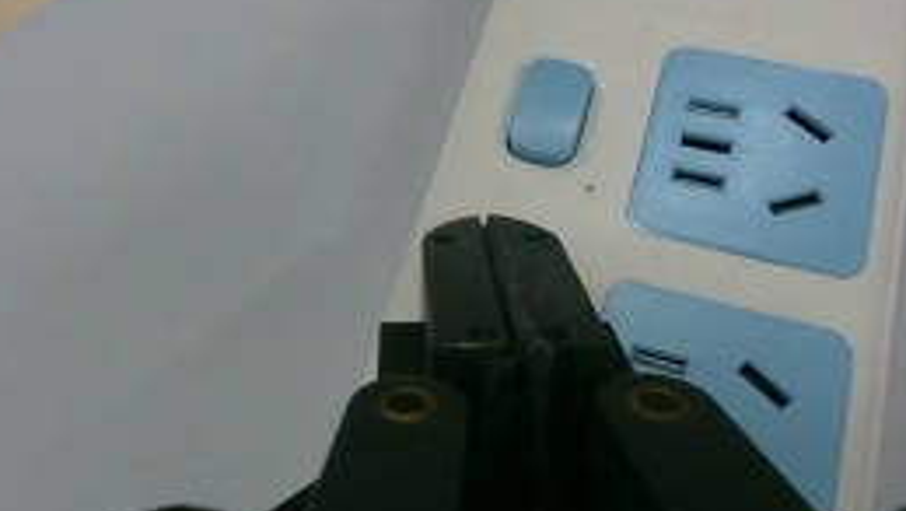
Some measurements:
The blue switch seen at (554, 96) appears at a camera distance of 12.6 cm.
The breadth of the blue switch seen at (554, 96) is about 1.2 cm.
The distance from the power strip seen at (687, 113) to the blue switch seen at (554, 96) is 2.1 cm.
